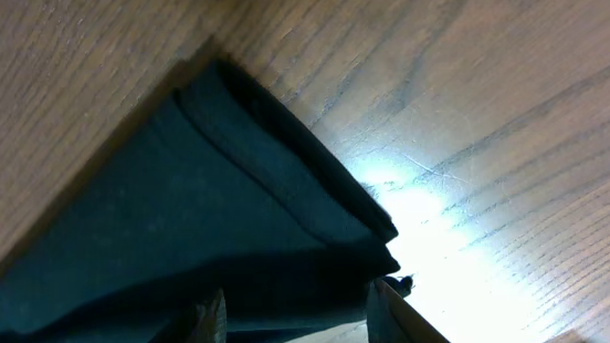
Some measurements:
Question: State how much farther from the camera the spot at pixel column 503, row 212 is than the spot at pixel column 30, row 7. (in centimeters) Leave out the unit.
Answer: 4.6

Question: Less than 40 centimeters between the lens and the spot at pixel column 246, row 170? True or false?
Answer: True.

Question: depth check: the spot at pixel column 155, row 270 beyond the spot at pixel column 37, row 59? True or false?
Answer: True.

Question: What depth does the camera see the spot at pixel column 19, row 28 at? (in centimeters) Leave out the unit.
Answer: 14.2

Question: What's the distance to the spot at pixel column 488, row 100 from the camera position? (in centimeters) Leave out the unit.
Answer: 16.1

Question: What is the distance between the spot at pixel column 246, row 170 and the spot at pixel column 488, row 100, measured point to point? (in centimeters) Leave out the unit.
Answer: 11.2

